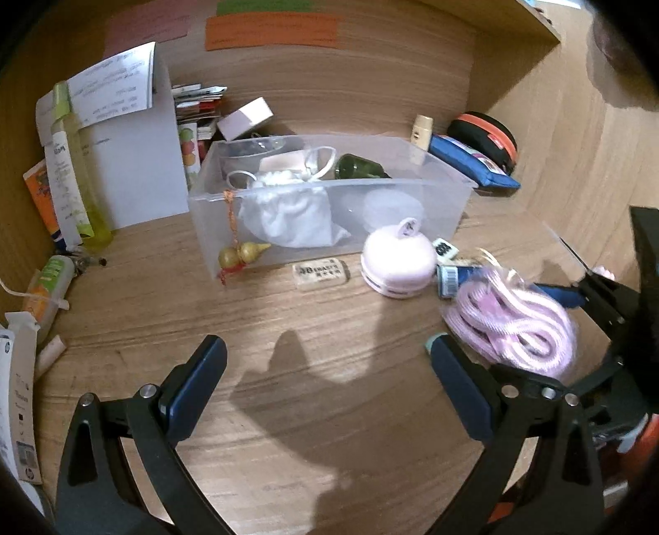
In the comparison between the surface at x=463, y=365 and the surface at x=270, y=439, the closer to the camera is the surface at x=463, y=365.
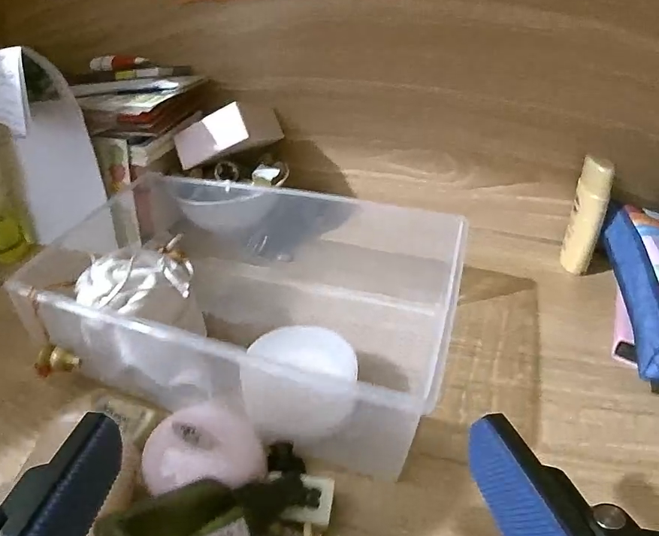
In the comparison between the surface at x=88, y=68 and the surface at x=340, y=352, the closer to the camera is the surface at x=340, y=352.
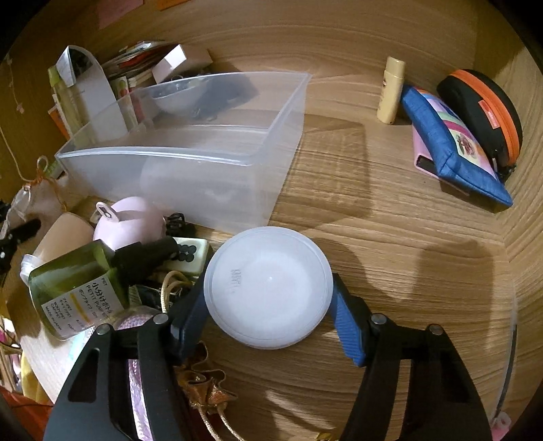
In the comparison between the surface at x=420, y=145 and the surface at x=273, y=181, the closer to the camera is the surface at x=273, y=181.
